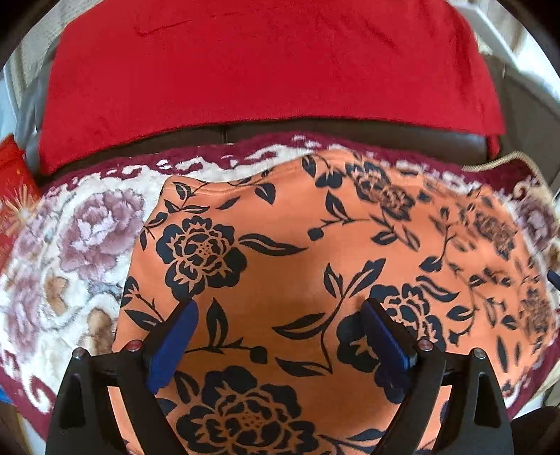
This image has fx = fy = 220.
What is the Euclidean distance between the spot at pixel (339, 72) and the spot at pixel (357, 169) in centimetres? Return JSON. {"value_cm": 24.0}
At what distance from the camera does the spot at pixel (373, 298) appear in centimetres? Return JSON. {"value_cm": 10.9}
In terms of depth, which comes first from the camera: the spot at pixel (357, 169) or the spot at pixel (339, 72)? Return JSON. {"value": "spot at pixel (357, 169)"}
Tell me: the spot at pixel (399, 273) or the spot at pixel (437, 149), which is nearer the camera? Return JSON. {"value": "spot at pixel (399, 273)"}
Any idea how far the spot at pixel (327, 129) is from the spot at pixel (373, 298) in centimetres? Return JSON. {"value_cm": 30.4}
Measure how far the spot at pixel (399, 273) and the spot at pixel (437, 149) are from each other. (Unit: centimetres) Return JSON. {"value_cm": 37.4}
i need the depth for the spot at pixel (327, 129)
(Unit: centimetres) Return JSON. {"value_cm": 33.3}
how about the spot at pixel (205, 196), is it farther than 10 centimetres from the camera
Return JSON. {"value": true}
